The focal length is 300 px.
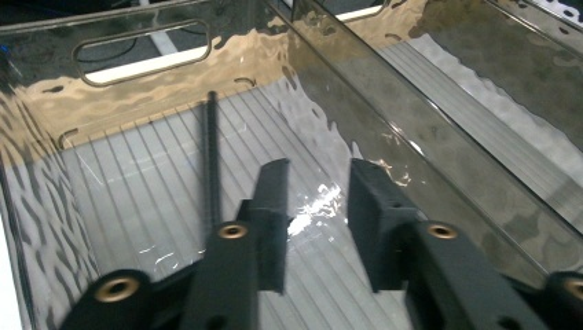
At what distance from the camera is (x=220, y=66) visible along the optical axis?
234mm

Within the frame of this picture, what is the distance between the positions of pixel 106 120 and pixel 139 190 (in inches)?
2.49

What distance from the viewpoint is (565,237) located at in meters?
0.127

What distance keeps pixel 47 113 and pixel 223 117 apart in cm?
11.1

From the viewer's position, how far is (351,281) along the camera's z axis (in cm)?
17.6

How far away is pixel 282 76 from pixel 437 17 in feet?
0.669

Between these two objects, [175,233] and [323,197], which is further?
[323,197]

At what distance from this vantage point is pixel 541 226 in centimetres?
13.4

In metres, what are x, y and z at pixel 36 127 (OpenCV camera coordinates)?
(-0.151, -0.022, 0.175)

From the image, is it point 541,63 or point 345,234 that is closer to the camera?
point 345,234

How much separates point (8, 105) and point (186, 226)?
10.8 centimetres

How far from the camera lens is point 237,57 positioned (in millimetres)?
234

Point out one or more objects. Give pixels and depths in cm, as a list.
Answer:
- thin dark rod [209,157]: 21.0 cm

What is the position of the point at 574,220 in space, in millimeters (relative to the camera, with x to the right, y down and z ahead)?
(213, 42, 224)

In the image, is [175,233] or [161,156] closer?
[175,233]

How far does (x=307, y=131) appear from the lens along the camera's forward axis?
0.712ft

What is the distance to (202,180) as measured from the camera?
7.84 inches

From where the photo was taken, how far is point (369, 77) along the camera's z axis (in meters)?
0.188
